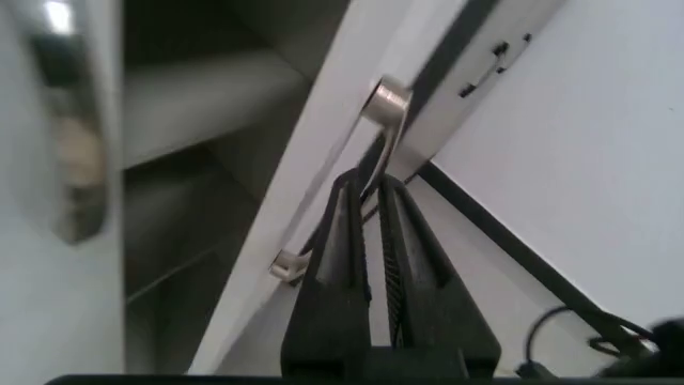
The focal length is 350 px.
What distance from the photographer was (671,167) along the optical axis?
69.6 cm

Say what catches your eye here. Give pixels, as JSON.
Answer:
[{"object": "handle", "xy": [387, 102]}, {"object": "shelf", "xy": [203, 96]}]
